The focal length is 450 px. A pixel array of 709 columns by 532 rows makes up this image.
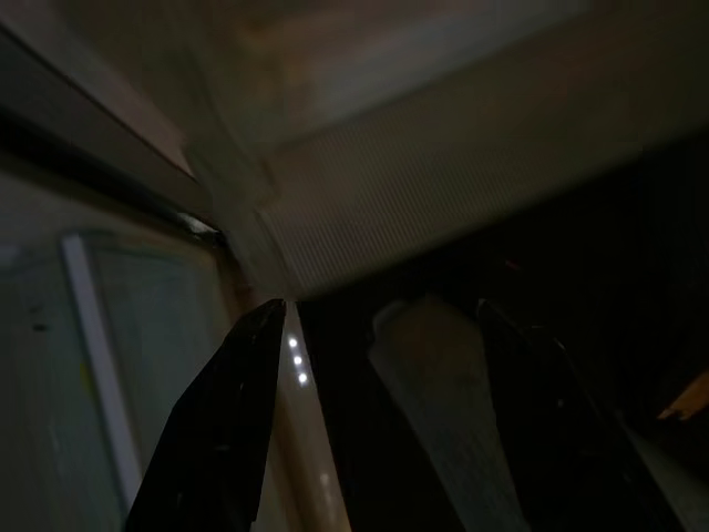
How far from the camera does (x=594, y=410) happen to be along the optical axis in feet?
0.231

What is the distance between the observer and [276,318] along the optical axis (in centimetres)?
10.2

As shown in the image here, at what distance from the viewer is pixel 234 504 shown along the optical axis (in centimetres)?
7.1
